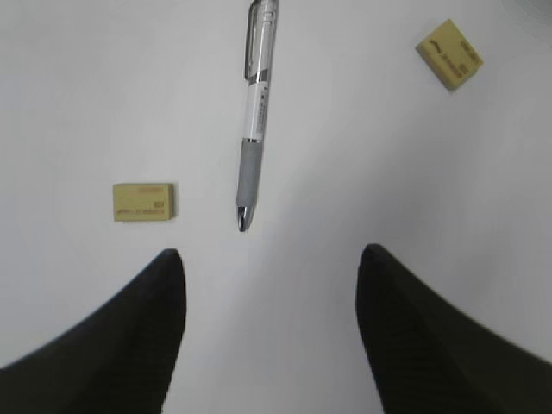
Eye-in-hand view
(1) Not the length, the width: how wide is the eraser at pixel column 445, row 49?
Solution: Approximately 3.3 cm.
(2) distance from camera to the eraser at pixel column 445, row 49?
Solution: Estimated at 24.4 cm.
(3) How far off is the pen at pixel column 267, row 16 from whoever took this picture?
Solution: The depth is 24.4 cm.
